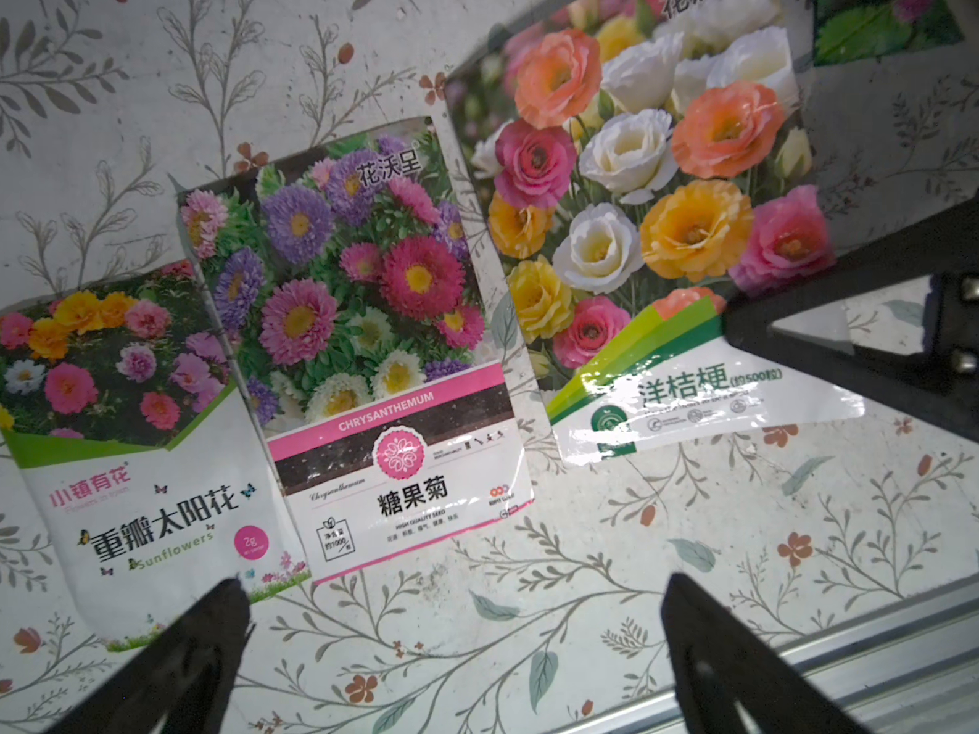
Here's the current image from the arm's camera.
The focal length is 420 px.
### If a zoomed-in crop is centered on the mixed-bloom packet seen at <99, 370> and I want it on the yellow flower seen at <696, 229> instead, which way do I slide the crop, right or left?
right

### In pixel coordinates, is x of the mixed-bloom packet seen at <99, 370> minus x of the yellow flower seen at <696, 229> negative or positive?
negative

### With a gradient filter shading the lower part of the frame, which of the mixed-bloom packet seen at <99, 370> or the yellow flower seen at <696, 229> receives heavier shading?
the mixed-bloom packet

